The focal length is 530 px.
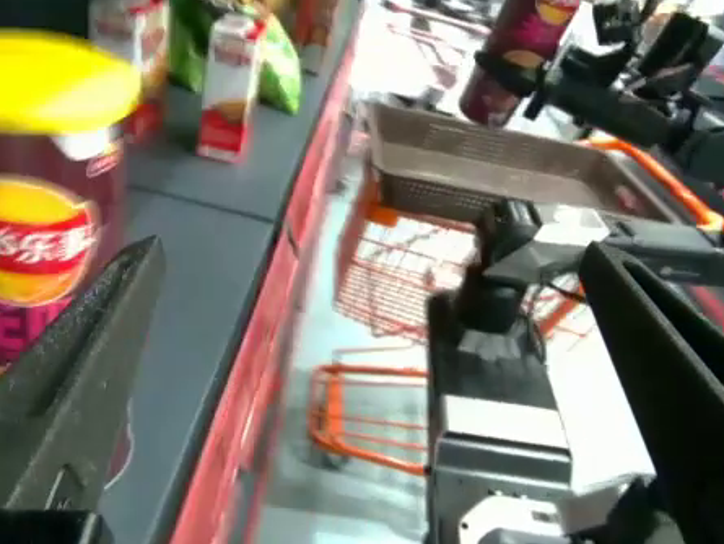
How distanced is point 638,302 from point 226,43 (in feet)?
1.89

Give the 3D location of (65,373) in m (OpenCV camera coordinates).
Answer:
(-0.048, 0.016, 0.082)

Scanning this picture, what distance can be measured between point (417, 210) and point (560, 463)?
0.49 meters

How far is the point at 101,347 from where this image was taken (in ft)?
0.28

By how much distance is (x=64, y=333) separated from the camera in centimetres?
8.8

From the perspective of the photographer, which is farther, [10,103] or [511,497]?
[511,497]

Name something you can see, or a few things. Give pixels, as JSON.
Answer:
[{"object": "orange wire cart", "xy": [365, 419]}]

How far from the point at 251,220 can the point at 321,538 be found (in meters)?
1.00

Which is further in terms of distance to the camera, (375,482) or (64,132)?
(375,482)

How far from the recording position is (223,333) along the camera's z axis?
39.0 centimetres

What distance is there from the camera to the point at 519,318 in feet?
2.46

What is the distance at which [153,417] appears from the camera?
31.6 centimetres

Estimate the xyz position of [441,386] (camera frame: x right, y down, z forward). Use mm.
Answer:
(93, 136, 630)

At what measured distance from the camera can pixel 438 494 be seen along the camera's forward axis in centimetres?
54.3

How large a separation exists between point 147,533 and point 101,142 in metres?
0.20

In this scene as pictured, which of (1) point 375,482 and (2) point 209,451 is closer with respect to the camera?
(2) point 209,451

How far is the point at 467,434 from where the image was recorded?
22.78 inches

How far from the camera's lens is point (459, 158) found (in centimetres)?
114.4
